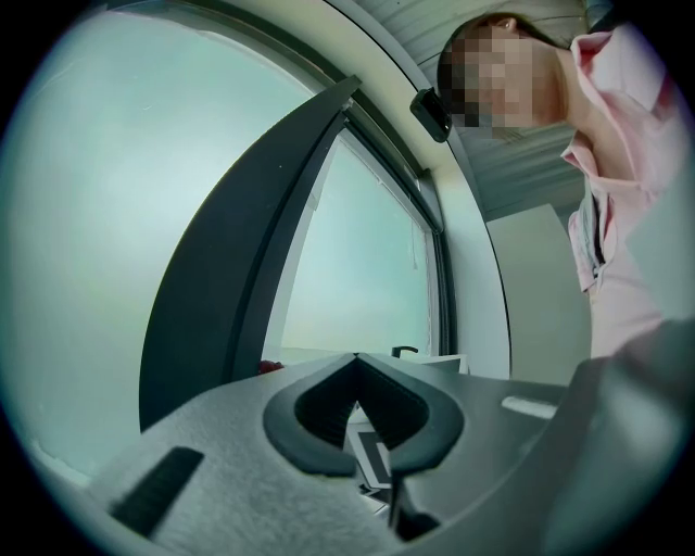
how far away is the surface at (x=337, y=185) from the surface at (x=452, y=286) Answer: It comes to 753 millimeters.
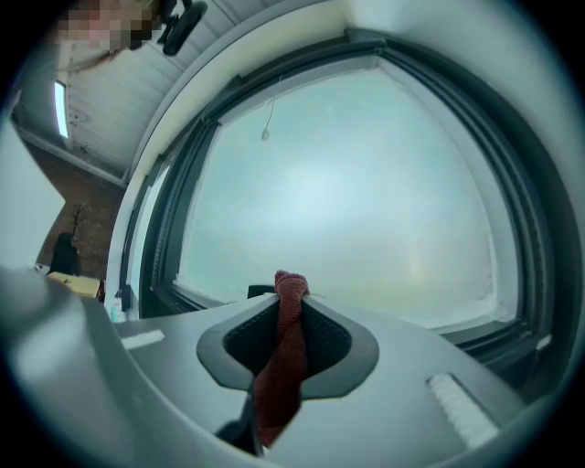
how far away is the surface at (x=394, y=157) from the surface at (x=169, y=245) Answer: It comes to 643 millimeters.
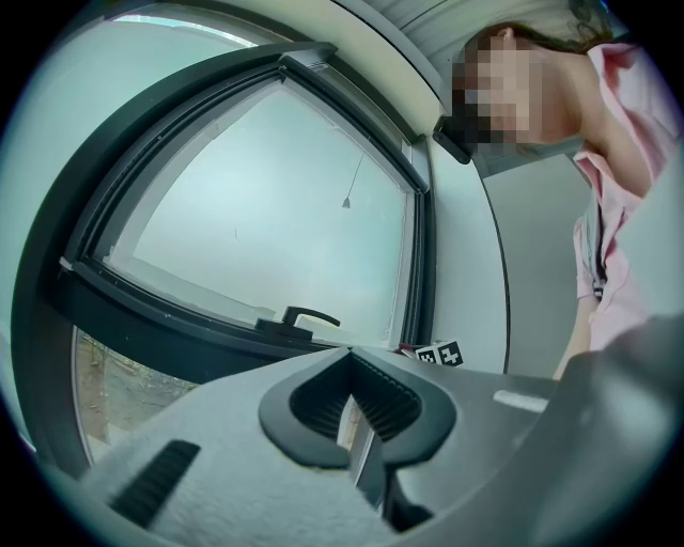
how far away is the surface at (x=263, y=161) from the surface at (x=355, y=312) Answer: It comes to 478 millimeters.
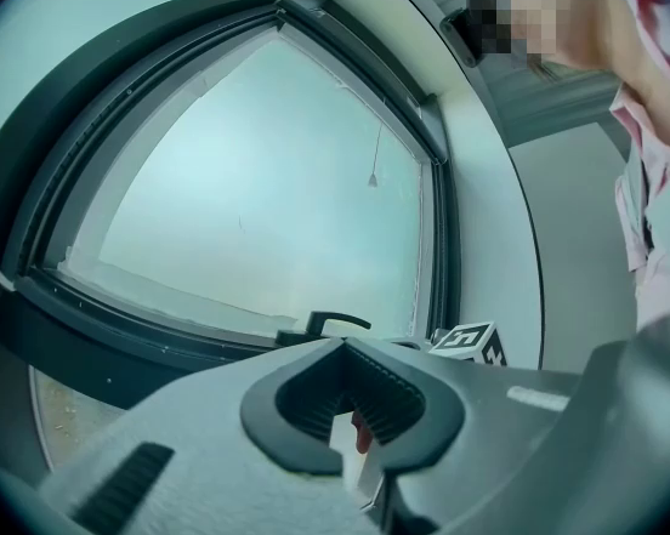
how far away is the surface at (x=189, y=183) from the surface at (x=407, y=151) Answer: It comes to 749 millimeters.
